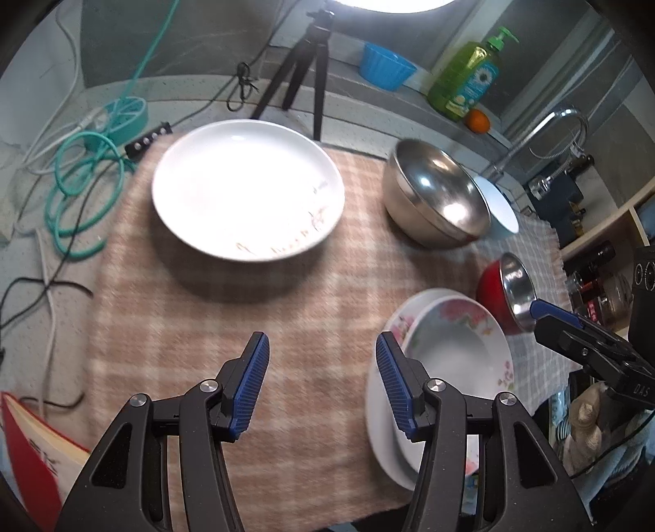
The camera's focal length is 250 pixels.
The spot at pixel <452, 402> is at a depth of 0.065 metres.
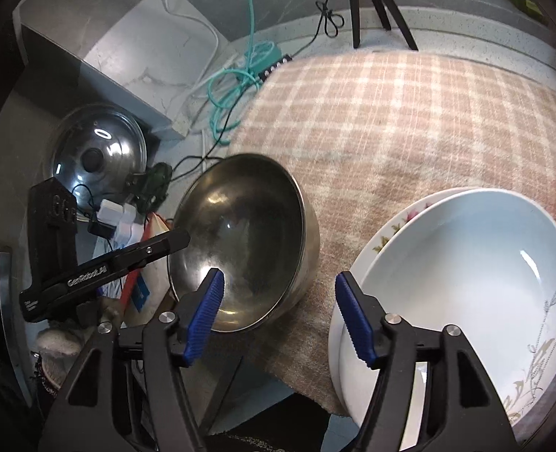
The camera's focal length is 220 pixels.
The spot at pixel <436, 90> is at a depth of 0.163 metres.
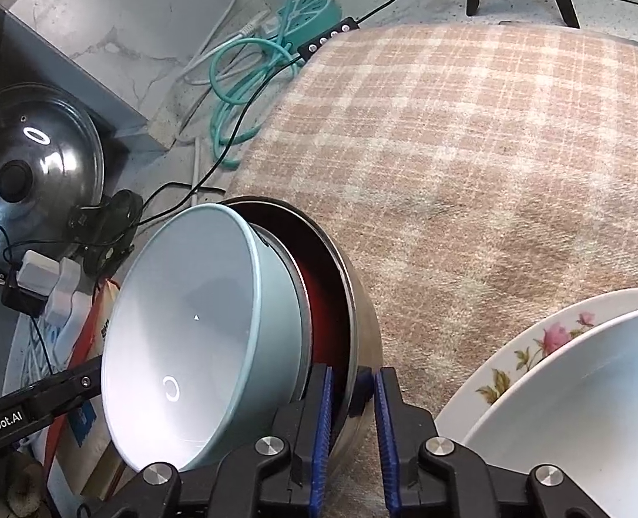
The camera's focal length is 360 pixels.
The spot at pixel <574, 117> is at a depth of 0.146 metres.
